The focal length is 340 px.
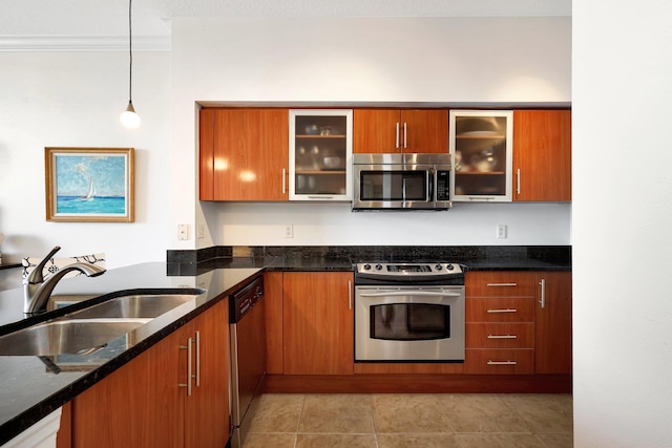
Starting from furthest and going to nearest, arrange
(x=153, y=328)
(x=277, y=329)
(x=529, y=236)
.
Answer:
1. (x=529, y=236)
2. (x=277, y=329)
3. (x=153, y=328)

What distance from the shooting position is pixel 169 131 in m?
2.95

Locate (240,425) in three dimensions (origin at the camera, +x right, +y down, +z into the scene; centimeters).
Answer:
(-51, 109, 181)

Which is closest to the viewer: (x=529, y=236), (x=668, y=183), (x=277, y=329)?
(x=668, y=183)

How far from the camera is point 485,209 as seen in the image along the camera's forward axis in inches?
117

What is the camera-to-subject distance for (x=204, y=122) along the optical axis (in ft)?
8.59

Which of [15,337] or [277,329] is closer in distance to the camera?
[15,337]

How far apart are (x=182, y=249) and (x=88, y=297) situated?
1.18m

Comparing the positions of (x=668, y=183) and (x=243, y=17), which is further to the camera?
(x=243, y=17)

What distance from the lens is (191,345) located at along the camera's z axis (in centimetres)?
128

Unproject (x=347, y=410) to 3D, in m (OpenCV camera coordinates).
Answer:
(0.07, 1.23, 2.21)

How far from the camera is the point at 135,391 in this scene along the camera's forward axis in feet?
3.03

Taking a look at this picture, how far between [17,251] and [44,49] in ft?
5.83

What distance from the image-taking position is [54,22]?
265cm

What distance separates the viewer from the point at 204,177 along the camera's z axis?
103 inches

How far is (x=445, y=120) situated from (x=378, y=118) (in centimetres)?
53

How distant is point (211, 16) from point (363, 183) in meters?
1.70

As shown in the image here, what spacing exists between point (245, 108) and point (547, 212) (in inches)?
107

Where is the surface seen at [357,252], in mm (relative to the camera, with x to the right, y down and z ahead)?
(190, 250, 2965)

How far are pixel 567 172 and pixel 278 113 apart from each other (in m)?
2.31

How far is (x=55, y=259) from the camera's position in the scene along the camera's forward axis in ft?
6.92

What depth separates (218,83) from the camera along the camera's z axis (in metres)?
2.54

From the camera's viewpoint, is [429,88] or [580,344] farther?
[429,88]
